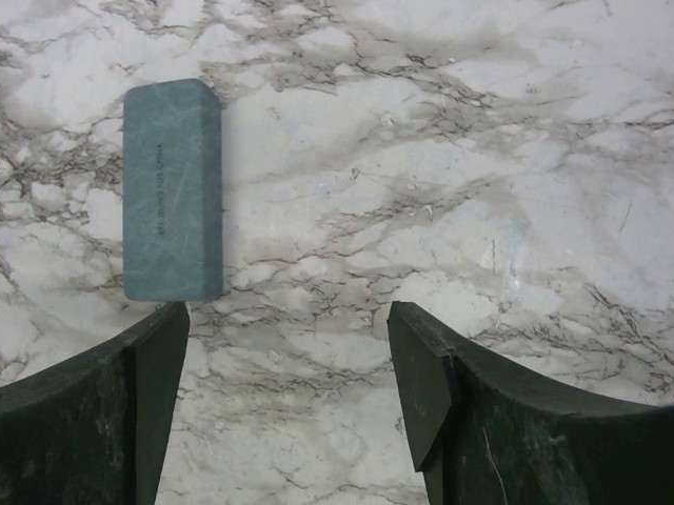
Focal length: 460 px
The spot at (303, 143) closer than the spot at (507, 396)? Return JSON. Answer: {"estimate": false}
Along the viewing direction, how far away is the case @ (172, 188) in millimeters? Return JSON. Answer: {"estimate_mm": 319}
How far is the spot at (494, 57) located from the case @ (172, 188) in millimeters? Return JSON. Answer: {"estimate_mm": 243}
